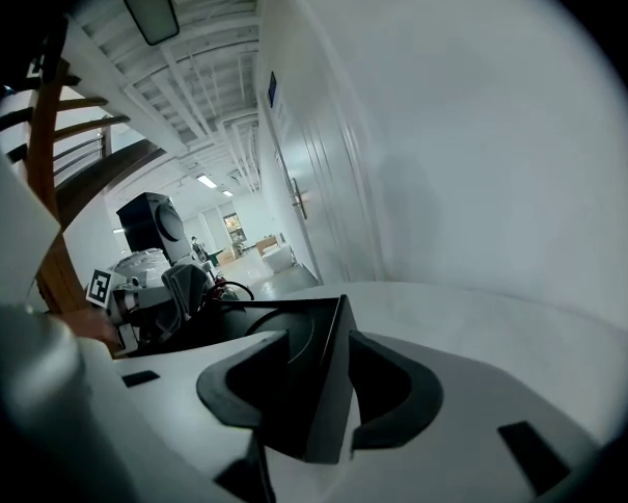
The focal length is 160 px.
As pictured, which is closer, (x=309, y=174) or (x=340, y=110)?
(x=340, y=110)

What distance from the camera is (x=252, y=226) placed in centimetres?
460.9

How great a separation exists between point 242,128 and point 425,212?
2.615m

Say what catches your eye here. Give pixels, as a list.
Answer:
- box (333, 393)

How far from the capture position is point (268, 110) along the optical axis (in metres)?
1.078

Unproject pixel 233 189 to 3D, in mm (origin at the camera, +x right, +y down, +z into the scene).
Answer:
(-2425, -1857, 4238)

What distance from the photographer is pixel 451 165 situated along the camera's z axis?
193 millimetres

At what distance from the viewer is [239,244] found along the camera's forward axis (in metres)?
4.789

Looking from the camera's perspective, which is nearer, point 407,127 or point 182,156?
point 407,127

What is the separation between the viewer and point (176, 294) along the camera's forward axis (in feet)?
0.695

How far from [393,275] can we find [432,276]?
0.149 metres

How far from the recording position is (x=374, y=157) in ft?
1.166

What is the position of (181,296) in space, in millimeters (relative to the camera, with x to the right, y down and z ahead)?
(-230, 77, 218)

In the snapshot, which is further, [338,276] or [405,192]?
[338,276]

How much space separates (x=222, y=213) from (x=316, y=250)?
4.374m

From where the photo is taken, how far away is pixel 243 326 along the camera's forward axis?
148 millimetres

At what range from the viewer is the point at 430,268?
316 mm

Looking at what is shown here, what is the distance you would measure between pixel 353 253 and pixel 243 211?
14.967 ft
